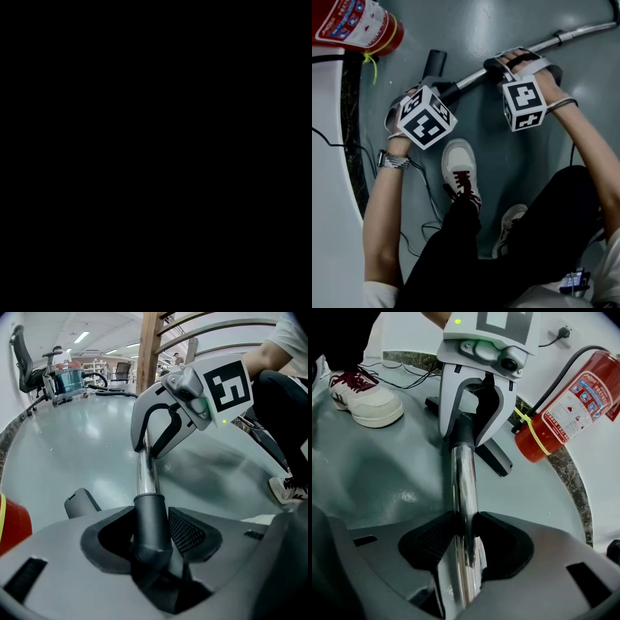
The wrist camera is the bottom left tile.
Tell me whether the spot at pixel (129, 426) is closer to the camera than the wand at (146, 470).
No
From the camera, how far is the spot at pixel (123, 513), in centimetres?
7.8 centimetres
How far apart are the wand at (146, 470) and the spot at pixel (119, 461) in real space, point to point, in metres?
0.099 metres
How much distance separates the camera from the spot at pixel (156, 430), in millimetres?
316 millimetres
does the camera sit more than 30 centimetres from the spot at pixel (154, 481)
No
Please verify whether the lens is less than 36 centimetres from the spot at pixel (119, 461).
Yes
